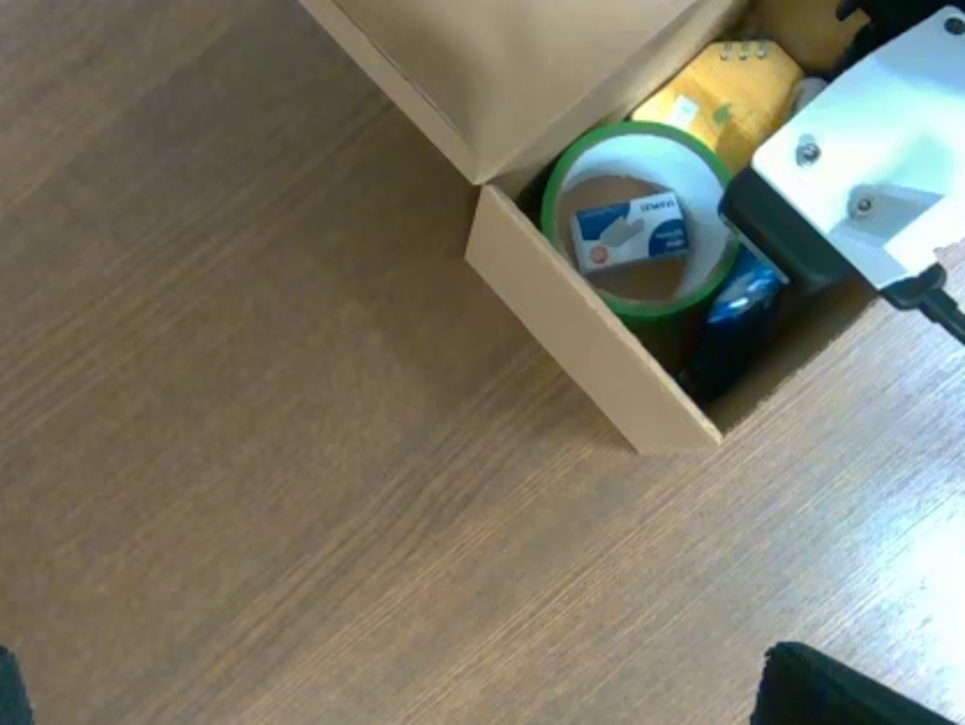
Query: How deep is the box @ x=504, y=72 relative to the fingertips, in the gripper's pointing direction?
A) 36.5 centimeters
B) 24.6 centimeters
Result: B) 24.6 centimeters
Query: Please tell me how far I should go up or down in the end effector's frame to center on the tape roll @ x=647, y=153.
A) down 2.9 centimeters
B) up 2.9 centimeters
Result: B) up 2.9 centimeters
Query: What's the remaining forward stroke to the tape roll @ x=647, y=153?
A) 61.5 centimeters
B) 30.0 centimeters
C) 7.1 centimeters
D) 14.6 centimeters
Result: B) 30.0 centimeters
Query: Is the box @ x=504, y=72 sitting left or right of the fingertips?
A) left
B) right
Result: B) right
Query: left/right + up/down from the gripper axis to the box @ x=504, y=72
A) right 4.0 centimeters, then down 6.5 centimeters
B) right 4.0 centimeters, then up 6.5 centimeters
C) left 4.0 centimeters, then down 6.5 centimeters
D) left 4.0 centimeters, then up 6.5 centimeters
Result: B) right 4.0 centimeters, then up 6.5 centimeters
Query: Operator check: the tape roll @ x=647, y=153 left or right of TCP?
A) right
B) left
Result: A) right
